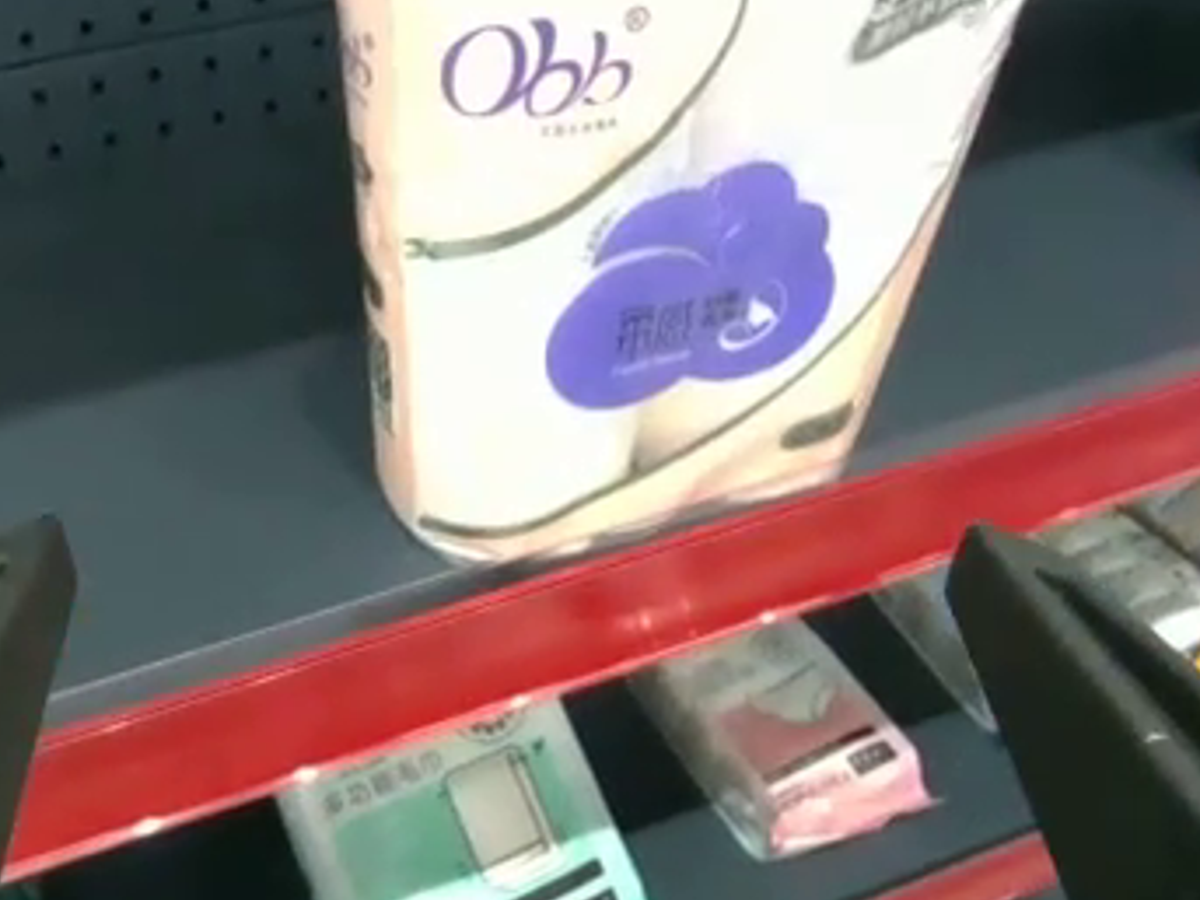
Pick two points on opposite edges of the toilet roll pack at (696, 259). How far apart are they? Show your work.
Real size ≈ 15.0 cm
Opposite edges: (365, 259), (921, 259)
Apparent size = 921 - 365 = 556 px
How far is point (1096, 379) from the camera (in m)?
0.393
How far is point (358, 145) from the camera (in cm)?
27.1
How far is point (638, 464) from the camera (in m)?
0.329
